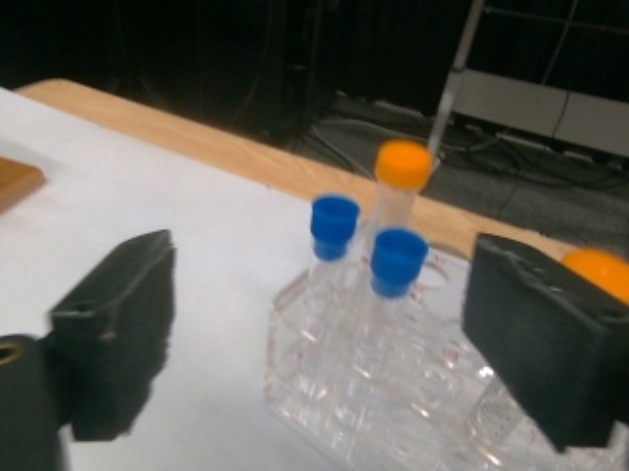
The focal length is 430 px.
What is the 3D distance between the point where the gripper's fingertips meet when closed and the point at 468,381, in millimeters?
86

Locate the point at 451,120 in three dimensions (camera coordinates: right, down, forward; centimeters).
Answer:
(62.9, -53.6, 204.8)

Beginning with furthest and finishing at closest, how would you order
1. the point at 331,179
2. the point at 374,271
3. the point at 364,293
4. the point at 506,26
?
the point at 506,26, the point at 331,179, the point at 364,293, the point at 374,271

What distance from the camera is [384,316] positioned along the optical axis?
0.571 feet

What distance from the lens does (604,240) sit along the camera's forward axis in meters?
1.484

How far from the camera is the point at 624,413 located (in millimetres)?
67

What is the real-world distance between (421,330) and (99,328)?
13.8 cm

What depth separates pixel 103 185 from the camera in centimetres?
33.9

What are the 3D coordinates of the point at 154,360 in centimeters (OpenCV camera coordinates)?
(-3.1, 2.4, 7.9)

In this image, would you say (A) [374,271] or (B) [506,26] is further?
(B) [506,26]

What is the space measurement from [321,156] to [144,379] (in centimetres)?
168.4

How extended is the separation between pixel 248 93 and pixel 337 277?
1.402m

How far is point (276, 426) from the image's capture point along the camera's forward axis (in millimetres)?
202

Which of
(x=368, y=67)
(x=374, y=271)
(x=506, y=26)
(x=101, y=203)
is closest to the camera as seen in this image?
(x=374, y=271)

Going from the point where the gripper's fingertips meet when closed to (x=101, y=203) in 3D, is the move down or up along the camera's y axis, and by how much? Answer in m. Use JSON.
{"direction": "up", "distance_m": 0.032}

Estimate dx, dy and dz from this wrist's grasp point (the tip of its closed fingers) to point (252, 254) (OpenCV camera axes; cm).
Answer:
(-4.2, 0.7, 18.2)

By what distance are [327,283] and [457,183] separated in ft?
5.263

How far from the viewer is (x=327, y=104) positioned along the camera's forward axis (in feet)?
6.547

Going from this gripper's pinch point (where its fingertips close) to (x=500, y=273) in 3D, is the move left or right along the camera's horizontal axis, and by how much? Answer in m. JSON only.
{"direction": "right", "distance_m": 0.036}

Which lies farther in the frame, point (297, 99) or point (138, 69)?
point (297, 99)

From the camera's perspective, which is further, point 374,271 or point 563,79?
point 563,79

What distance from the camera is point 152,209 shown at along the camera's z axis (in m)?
0.323

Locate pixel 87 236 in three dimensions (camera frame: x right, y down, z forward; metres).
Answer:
(-0.161, 0.001, 0.289)

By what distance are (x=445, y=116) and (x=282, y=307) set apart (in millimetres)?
1527

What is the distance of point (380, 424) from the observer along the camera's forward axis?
7.68 inches

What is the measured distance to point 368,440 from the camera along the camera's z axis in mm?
198

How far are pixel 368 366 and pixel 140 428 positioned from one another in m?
0.114
